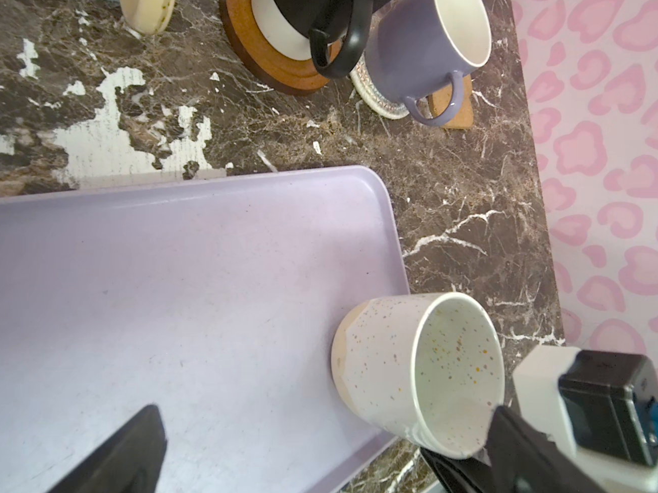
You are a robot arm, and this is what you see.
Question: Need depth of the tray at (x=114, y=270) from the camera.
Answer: ~7.5 inches

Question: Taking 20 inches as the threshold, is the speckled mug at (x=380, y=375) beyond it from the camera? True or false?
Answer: false

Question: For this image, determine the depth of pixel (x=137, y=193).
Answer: ~7.7 inches

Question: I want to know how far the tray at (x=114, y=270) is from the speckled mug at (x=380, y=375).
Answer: ~6.6 inches

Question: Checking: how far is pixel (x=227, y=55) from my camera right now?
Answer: ~9.8 inches

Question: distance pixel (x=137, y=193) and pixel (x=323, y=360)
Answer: ~6.8 inches

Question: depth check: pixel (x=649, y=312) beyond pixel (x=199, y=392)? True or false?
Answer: true

